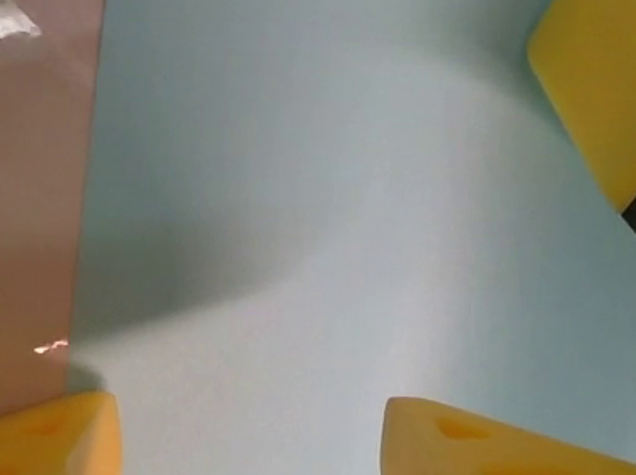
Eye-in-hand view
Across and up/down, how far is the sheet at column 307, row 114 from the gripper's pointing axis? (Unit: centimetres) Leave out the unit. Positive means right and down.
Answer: 0.9, -3.6
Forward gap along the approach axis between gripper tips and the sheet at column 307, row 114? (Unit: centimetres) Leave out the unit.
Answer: 3.0
